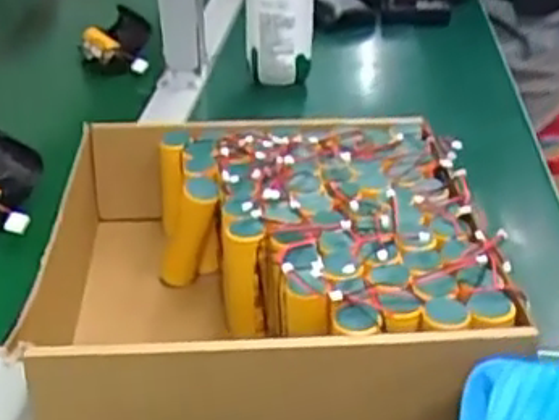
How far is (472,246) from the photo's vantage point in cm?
45.6

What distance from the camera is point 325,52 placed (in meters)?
0.958

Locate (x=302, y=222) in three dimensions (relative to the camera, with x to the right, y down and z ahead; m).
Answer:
(0.012, 0.006, 0.478)

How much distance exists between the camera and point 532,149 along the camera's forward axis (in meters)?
0.677

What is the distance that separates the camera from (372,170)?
53.1 centimetres

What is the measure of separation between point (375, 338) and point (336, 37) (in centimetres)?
62.4

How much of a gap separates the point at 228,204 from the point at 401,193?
0.097 m

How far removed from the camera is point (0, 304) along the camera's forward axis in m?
0.597

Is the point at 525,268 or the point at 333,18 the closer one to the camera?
the point at 525,268

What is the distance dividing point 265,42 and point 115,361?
1.518ft

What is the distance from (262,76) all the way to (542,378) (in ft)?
1.778

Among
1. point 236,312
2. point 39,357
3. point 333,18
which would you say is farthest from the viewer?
point 333,18

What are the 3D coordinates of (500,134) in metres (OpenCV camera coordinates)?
(0.174, -0.059, 0.711)

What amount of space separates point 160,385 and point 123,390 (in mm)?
17

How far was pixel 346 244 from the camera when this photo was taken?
45.9 cm

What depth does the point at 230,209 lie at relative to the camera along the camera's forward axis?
49.5 centimetres

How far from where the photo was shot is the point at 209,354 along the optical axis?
1.276ft

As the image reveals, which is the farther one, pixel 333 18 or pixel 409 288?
pixel 333 18

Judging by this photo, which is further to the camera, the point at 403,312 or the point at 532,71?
the point at 532,71

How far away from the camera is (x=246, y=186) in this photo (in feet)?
1.679

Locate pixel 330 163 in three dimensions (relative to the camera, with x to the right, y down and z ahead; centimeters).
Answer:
(3.0, -2.8, 53.7)

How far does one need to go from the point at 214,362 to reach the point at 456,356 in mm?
106

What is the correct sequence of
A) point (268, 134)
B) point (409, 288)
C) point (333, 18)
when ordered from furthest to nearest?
point (333, 18) > point (268, 134) > point (409, 288)
